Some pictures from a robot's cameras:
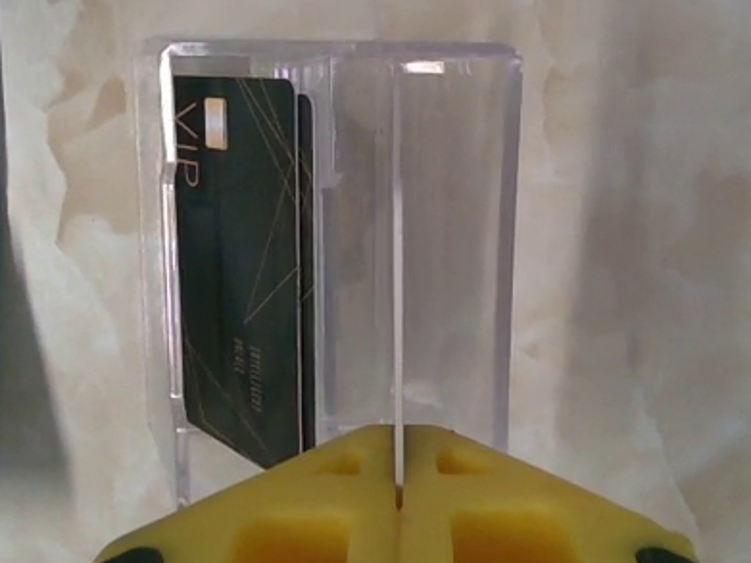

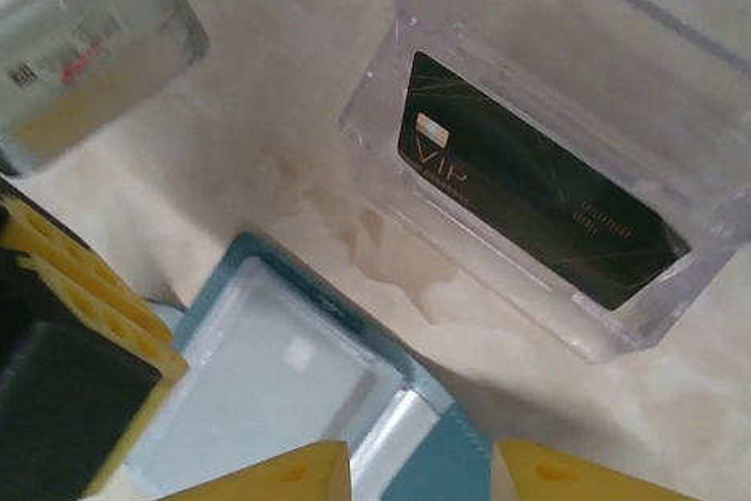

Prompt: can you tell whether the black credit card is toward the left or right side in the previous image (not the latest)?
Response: left

